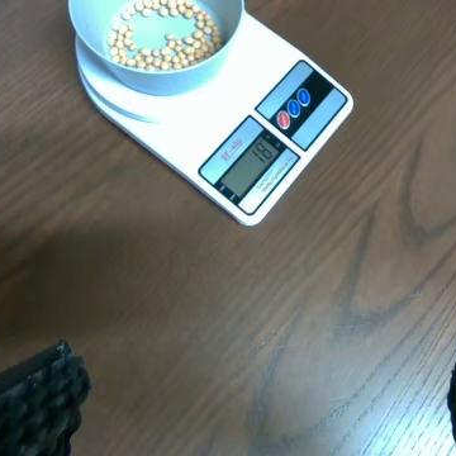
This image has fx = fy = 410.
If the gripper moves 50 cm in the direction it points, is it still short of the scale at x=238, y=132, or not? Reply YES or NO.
NO
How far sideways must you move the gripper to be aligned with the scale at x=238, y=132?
2.7 cm to the left
